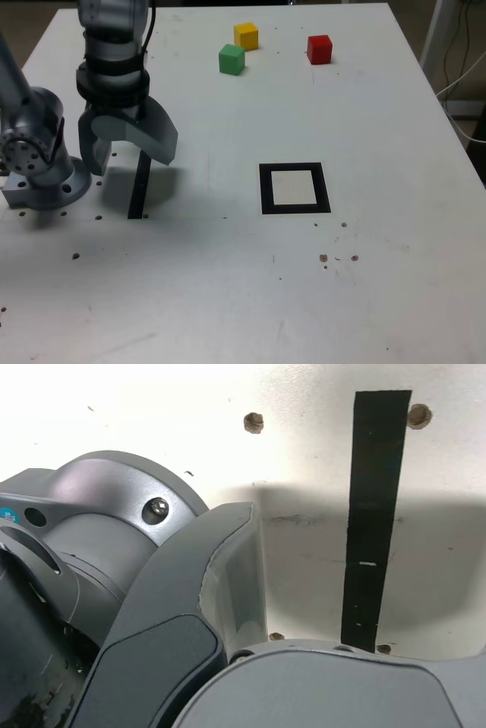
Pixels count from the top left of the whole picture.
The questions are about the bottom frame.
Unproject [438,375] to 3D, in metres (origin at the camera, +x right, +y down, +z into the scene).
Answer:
(0.068, -0.060, 0.115)

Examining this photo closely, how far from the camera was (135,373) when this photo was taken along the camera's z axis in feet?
0.468

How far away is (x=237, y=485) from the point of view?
16.1 centimetres

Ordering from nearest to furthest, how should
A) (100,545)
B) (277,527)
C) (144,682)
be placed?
(144,682) < (100,545) < (277,527)

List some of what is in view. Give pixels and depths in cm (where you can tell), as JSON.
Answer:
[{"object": "small blue round sticker", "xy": [9, 515]}, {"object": "silver screw", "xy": [157, 510], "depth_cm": 16.4}]

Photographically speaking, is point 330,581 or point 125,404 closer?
point 125,404

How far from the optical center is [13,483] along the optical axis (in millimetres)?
176

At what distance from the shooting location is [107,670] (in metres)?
0.067

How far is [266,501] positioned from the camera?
162 millimetres

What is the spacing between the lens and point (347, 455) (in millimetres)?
139

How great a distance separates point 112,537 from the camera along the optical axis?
15.3 cm

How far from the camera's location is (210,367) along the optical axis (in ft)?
0.437

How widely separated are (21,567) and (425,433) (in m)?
0.145

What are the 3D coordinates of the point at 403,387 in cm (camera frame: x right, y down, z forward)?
(5.8, -5.8, 12.0)

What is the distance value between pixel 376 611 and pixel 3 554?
16.9 centimetres

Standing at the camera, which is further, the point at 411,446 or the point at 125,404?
the point at 125,404

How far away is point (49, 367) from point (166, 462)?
64mm

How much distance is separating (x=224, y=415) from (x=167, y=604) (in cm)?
9.5
